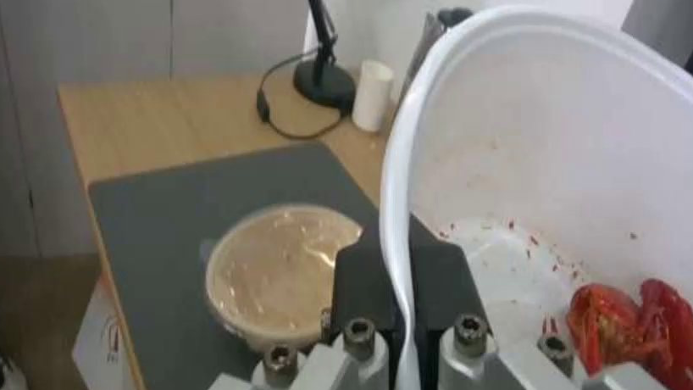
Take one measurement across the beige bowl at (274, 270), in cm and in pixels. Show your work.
True size ≈ 17.9 cm
Edge pixels: (246, 341), (301, 204)
Size in pixels = sqrt((301 - 246)^2 + (341 - 204)^2) = 148 px
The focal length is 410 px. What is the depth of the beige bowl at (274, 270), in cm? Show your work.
Depth = focal length * true size / size in pixels = 410 * 17.9 / 148 = 49.6 cm
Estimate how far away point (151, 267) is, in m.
0.517
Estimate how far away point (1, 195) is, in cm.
129.0
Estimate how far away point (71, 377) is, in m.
1.305
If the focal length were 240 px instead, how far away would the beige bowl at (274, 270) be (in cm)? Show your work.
Depth = focal length * true size / size in pixels = 240 * 17.9 / 148 = 29.0 cm
